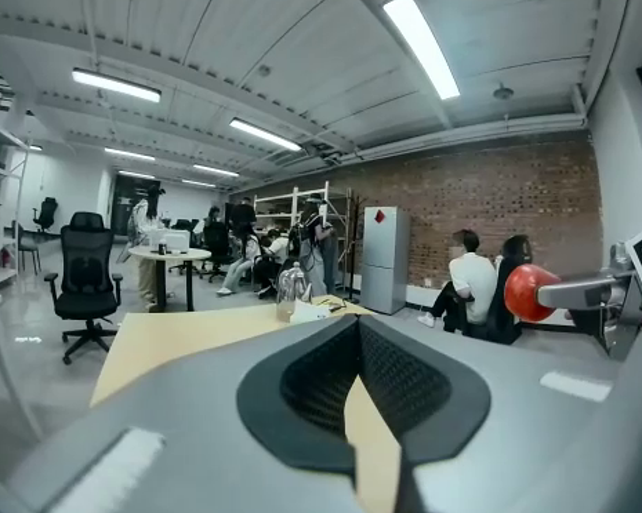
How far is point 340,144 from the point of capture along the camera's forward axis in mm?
3262

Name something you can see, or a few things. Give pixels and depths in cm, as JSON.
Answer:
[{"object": "apple", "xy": [529, 291], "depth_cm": 17.8}]

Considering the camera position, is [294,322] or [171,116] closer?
[294,322]

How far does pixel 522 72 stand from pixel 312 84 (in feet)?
7.77

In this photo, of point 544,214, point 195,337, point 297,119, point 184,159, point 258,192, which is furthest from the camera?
point 258,192

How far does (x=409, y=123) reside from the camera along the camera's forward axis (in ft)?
8.20

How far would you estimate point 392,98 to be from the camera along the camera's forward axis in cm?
200.3

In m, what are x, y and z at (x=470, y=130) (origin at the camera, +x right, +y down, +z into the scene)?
(1.762, -1.468, 1.790)

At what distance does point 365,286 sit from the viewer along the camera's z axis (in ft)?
9.71

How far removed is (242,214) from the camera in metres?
3.77

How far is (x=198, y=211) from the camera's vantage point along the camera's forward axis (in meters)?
5.51

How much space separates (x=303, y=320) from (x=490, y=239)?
2.66 metres

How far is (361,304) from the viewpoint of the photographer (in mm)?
3035

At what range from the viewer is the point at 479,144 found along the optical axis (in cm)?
204.9

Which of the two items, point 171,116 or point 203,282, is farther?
point 203,282

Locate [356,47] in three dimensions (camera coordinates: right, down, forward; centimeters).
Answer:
(26.2, -190.6, 130.9)

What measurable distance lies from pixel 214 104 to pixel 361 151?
239.3 cm

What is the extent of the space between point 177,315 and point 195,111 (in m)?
3.34
